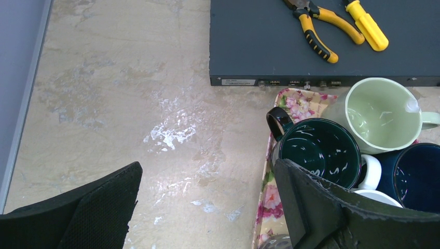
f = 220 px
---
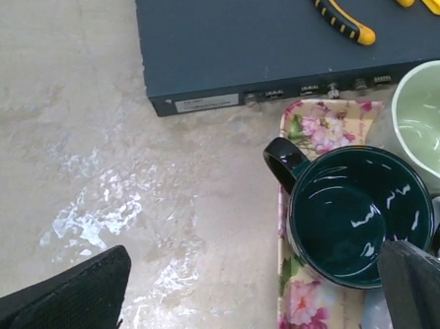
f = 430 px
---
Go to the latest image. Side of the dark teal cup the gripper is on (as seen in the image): left
